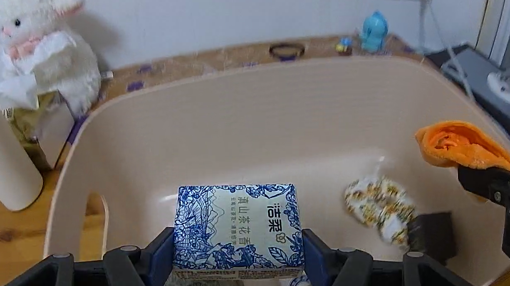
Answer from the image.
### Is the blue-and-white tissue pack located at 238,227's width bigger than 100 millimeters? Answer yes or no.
No.

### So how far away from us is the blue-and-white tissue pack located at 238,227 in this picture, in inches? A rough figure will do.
6 inches.

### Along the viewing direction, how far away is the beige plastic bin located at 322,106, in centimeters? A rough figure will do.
26 centimeters.

